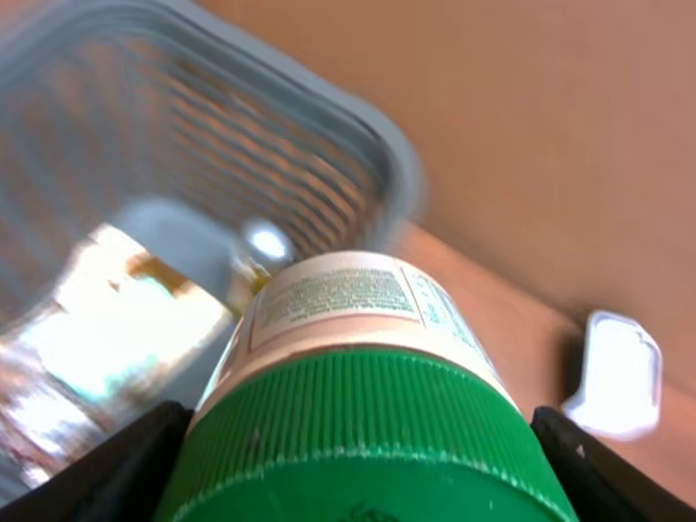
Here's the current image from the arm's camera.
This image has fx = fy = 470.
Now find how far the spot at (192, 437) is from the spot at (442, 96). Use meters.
0.503
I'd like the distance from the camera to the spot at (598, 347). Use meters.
0.579
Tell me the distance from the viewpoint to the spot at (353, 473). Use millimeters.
64
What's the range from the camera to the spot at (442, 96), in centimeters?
51.6
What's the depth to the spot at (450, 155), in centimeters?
57.1
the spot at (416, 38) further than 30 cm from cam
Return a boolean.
True
